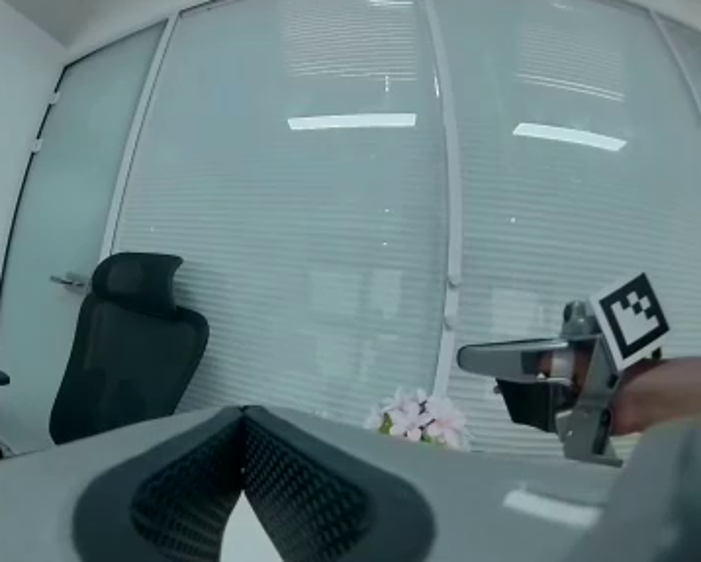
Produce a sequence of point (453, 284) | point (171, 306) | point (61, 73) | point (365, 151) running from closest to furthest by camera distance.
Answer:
point (171, 306) → point (453, 284) → point (365, 151) → point (61, 73)

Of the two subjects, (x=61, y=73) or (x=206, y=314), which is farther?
(x=61, y=73)

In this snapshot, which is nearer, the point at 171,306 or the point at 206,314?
the point at 171,306

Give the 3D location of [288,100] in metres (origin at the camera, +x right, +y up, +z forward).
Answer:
(-0.165, 0.580, 0.848)

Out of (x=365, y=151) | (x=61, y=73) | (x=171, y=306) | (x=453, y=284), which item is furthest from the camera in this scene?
(x=61, y=73)

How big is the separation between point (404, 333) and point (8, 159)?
2.050m

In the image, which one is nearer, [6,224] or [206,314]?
[206,314]

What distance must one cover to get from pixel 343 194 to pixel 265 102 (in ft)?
1.402

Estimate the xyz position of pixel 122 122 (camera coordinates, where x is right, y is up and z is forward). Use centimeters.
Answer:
(-90.2, 68.5, 88.1)

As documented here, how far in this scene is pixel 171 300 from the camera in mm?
639

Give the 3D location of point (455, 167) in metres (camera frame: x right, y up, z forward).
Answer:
(0.289, 0.293, 0.790)

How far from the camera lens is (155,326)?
65.6cm

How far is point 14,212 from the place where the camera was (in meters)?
0.889

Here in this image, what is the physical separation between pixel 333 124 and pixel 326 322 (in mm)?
575

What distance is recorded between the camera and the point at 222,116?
0.857m

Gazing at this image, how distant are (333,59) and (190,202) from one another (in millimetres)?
680

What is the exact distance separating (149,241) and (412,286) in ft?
2.709

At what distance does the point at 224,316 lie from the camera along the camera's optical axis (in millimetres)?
789

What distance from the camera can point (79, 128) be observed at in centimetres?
90.8

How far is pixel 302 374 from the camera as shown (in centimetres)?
76.6

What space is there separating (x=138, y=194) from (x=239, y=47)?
0.698 m

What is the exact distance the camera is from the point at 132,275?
66.3 centimetres

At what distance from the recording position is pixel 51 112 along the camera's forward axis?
0.949 metres
